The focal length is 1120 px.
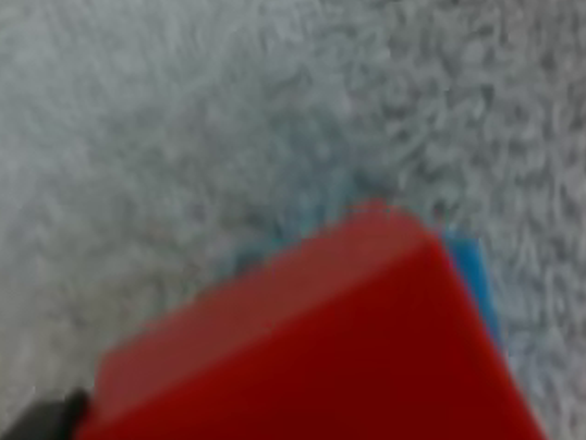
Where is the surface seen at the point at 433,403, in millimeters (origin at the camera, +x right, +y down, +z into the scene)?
(13, 18, 108)

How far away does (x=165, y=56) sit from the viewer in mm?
187

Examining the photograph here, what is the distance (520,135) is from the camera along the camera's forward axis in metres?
0.188

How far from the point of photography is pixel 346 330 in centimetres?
10.6

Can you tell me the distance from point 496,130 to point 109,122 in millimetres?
64

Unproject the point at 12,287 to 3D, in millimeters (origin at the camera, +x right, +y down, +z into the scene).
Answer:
(-47, 11, 189)

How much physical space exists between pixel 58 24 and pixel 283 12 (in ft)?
0.123

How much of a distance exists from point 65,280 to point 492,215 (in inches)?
2.84

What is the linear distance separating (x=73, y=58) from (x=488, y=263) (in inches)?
3.05

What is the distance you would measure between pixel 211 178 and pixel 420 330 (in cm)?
8.7

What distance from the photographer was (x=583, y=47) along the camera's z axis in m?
0.187

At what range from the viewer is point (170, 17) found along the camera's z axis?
0.187 metres

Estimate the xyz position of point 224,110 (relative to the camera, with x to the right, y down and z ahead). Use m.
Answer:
(-0.011, -0.018, 0.188)

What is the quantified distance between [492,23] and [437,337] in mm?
93

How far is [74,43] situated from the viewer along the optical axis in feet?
0.614

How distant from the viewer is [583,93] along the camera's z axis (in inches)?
7.36

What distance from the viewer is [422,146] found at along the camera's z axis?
18.8 centimetres

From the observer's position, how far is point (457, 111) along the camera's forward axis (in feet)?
0.615
